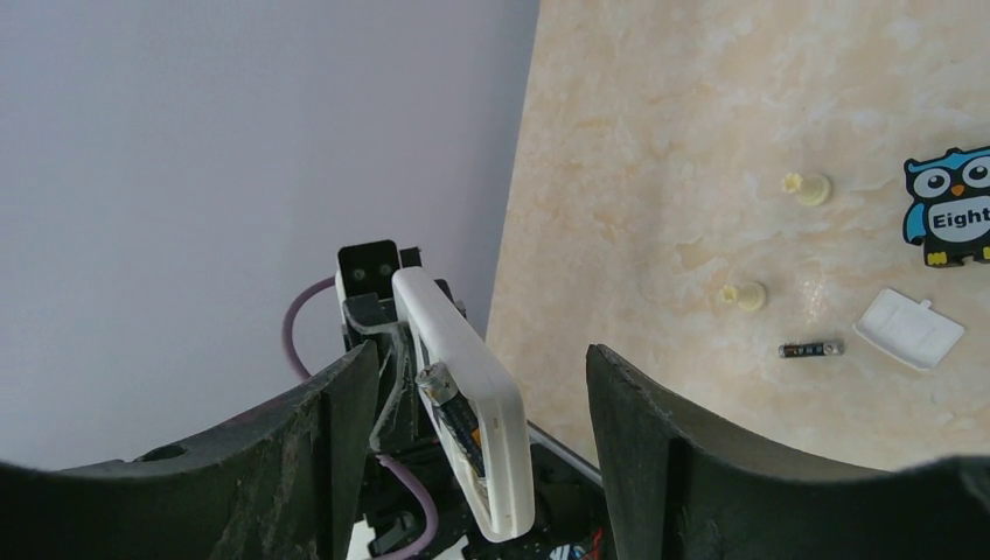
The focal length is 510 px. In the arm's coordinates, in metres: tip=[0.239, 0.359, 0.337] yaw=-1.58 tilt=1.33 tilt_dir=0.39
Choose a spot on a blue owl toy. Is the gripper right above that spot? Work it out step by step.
Blue owl toy: at (947, 218)
Going straight down, the gripper lands at: (914, 381)
Gap right in the picture ~ 0.039 m
Gap up in the picture ~ 0.093 m
Picture right, in the arm's axes = (cos(yaw), sin(yaw)) = (cos(-1.58), sin(-1.58)) = (-0.009, -1.000)
Picture up, in the arm's axes = (-sin(yaw), cos(yaw)) = (1.000, -0.009)
Move = gap right * picture right + gap up * picture up = 0.039 * (-0.009, -1.000) + 0.093 * (1.000, -0.009) = (0.093, -0.040) m
Goal = tip + move = (0.239, 0.359) + (0.093, -0.040) = (0.332, 0.319) m
Distance to move = sqrt(0.093**2 + (-0.040)**2) = 0.101 m
Lined up (within 0.02 m)? 0.101 >= 0.02, so no
